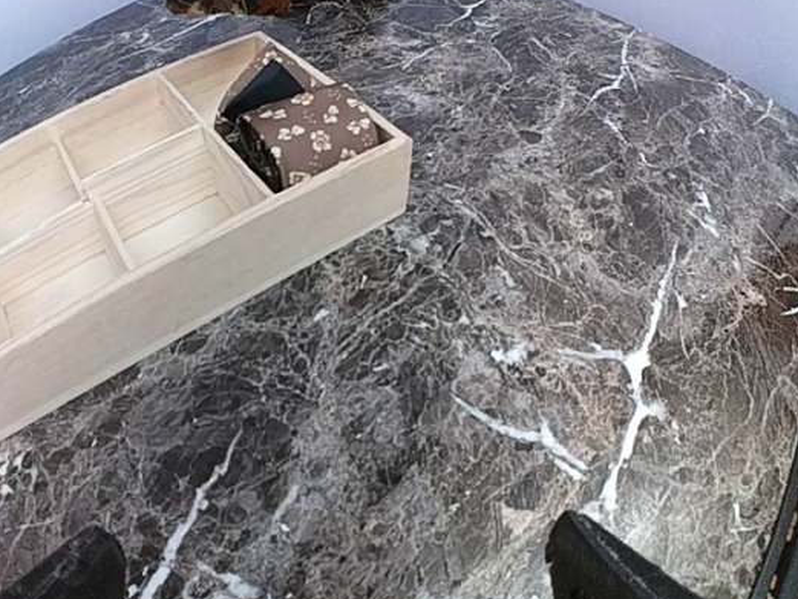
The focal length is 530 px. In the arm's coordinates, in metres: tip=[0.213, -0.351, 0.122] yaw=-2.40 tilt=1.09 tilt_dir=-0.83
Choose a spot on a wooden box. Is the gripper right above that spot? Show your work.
Wooden box: pixel (104, 232)
Where the gripper would land: (339, 594)
Error right in the image ≈ -0.116 m
Error up in the image ≈ 0.159 m
Image right, in the arm's axes = (cos(yaw), sin(yaw)) = (cos(-2.40), sin(-2.40)) = (-0.737, -0.675)
Image up, in the arm's axes = (-sin(yaw), cos(yaw)) = (0.675, -0.737)
Move = error right · image right + error up · image up = -0.116 · (-0.737, -0.675) + 0.159 · (0.675, -0.737) = (0.193, -0.039) m
Target = tip + move = (0.213, -0.351) + (0.193, -0.039) = (0.406, -0.390) m
Length of the move = √(0.193² + (-0.039)²) = 0.197 m
Lined up (within 0.02 m)? 0.197 ≥ 0.02, so no
